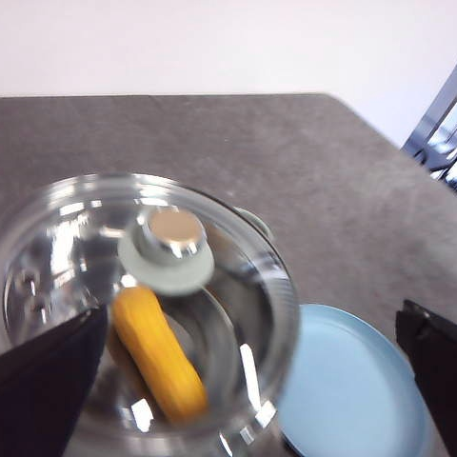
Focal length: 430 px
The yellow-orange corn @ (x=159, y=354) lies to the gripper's left.
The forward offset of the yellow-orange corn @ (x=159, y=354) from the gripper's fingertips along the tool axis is 152 mm.
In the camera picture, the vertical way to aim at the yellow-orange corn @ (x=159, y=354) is down.
